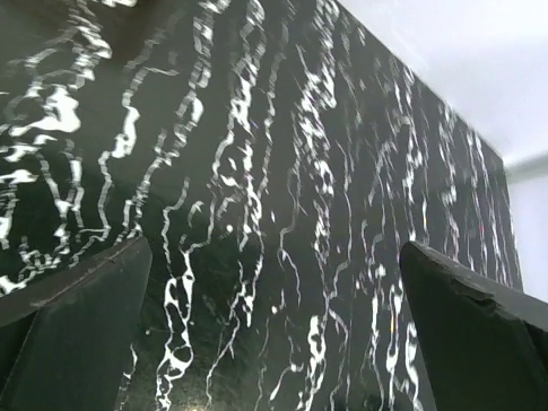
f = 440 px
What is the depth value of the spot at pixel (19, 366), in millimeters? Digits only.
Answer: 78
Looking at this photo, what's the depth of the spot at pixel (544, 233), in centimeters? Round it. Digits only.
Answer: 92
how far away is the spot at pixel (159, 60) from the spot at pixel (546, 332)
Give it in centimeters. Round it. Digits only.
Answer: 41
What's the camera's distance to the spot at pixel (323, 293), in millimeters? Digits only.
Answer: 481
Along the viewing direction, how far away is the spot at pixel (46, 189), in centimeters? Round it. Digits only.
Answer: 32
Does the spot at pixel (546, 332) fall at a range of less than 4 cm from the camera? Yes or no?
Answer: no
